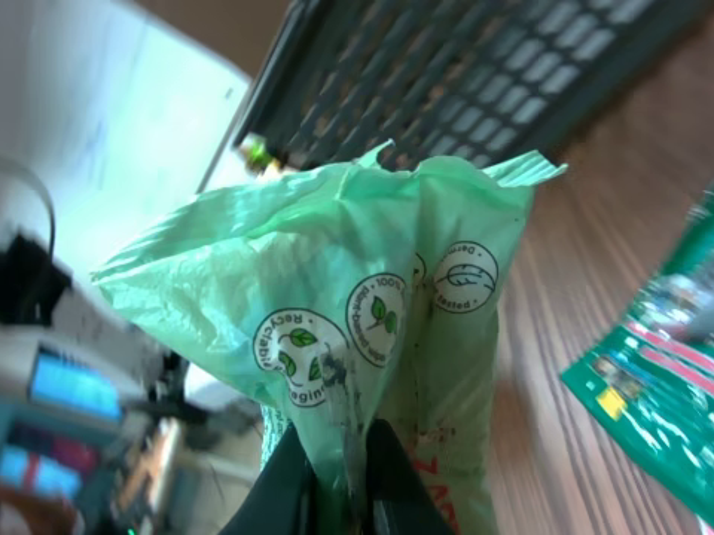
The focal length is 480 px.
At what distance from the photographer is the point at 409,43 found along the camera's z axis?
0.40 metres

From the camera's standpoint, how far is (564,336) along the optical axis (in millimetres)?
378

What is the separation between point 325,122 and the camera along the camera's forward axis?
447 millimetres

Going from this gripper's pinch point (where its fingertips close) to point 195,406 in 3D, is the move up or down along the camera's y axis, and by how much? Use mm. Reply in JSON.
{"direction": "down", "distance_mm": 131}

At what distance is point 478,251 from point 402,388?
0.112ft

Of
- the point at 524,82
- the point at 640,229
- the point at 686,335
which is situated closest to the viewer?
the point at 686,335

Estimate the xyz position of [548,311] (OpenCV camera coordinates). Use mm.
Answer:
(159, 37, 405)

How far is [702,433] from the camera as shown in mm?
237

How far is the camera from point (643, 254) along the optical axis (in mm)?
348

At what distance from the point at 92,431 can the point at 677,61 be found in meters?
2.07

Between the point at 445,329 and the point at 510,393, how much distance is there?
334 mm

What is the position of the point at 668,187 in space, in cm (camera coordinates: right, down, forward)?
(22.5, -5.7, 35.2)

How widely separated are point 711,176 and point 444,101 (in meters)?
0.22

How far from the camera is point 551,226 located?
1.453ft

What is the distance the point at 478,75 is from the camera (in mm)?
426

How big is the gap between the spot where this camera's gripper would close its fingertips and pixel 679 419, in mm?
232

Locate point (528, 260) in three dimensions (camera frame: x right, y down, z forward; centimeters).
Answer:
(15.9, -0.6, 45.1)

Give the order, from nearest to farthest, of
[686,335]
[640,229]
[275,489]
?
[275,489] < [686,335] < [640,229]

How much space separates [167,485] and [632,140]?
1379mm

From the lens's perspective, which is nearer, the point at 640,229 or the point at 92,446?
the point at 640,229

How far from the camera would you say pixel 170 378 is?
602 mm

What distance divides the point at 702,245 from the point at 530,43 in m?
0.22

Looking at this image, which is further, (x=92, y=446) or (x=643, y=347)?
(x=92, y=446)

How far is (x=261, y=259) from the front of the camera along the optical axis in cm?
8.1

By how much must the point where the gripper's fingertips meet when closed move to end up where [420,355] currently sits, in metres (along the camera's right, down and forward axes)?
(0.016, -0.016, 0.009)

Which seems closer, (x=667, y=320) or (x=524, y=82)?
(x=667, y=320)

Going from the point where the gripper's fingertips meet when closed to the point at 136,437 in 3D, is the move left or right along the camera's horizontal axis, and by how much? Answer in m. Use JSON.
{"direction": "left", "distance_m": 0.818}
